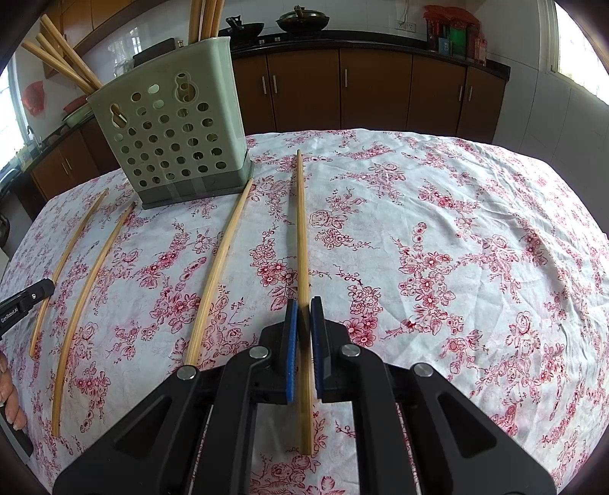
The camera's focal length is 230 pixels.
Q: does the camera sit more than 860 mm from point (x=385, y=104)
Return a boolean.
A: True
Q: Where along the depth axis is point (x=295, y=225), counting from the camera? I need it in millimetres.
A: 178 mm
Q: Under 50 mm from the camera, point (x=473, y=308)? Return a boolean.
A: False
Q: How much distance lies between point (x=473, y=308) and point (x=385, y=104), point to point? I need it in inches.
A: 53.4 in
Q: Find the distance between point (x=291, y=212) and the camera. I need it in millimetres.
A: 188 mm
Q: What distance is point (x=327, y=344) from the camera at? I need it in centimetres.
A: 8.4 cm
